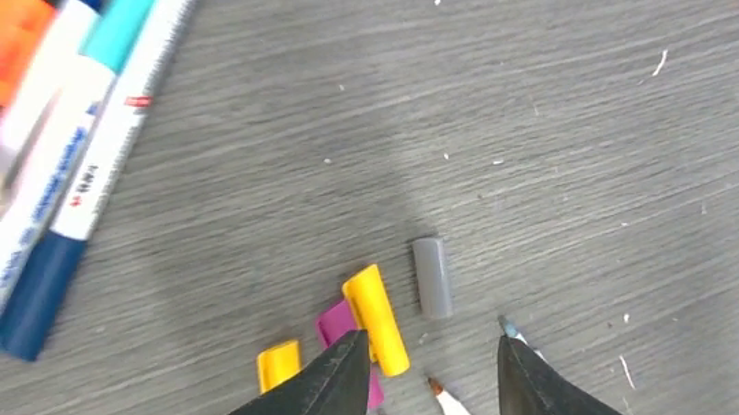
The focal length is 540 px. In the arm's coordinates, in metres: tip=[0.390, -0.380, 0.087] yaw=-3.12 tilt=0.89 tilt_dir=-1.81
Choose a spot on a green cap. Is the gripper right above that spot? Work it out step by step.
Green cap: at (114, 34)
Going straight down, the gripper lands at: (390, 325)
Offset right in the picture ≈ -0.089 m
Offset up in the picture ≈ 0.093 m
Picture right, in the arm's axes = (cos(yaw), sin(yaw)) = (cos(-3.12), sin(-3.12)) = (-1.000, -0.022)
Picture up, in the arm's axes = (-sin(yaw), cos(yaw)) = (0.022, -1.000)
Move = offset right × picture right + offset up × picture up = -0.089 × (-1.000, -0.022) + 0.093 × (0.022, -1.000) = (0.091, -0.091) m
Target = tip + move = (0.390, -0.380) + (0.091, -0.091) = (0.481, -0.471) m
Distance to move = √(0.091² + (-0.091)²) = 0.129 m
Lined up (within 0.02 m)? 0.129 ≥ 0.02, so no
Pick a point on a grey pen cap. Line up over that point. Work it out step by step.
Grey pen cap: at (431, 262)
Going straight down, the gripper lands at: (390, 325)
Offset right in the picture ≈ 0.018 m
Offset up in the picture ≈ 0.024 m
Picture right, in the arm's axes = (cos(yaw), sin(yaw)) = (cos(-3.12), sin(-3.12)) = (-1.000, -0.022)
Picture up, in the arm's axes = (-sin(yaw), cos(yaw)) = (0.022, -1.000)
Move = offset right × picture right + offset up × picture up = 0.018 × (-1.000, -0.022) + 0.024 × (0.022, -1.000) = (-0.017, -0.024) m
Target = tip + move = (0.390, -0.380) + (-0.017, -0.024) = (0.373, -0.404) m
Distance to move = √((-0.017)² + (-0.024)²) = 0.029 m
Lined up before moving (within 0.02 m)? 0.029 ≥ 0.02, so no
